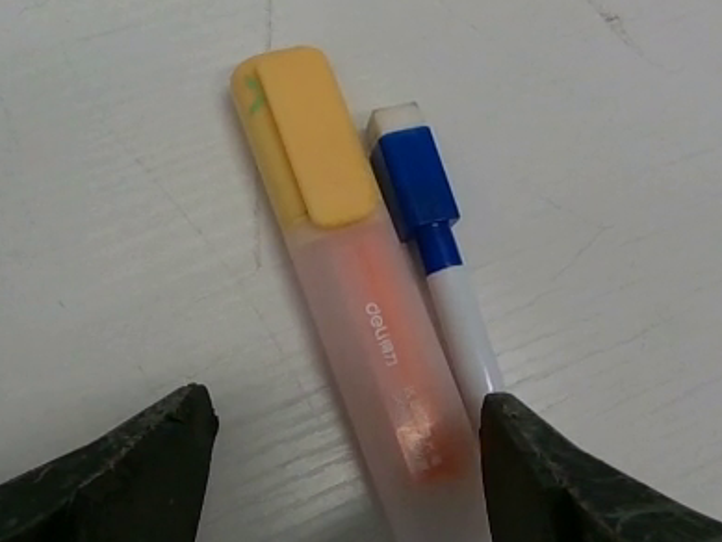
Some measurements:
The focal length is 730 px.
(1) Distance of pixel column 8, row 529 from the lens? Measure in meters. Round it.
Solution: 0.08
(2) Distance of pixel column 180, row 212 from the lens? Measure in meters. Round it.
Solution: 0.16
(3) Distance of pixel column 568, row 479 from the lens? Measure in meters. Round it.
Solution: 0.09
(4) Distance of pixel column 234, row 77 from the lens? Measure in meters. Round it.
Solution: 0.17
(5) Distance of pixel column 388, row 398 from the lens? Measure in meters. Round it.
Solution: 0.15
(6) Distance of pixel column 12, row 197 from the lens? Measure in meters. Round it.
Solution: 0.16
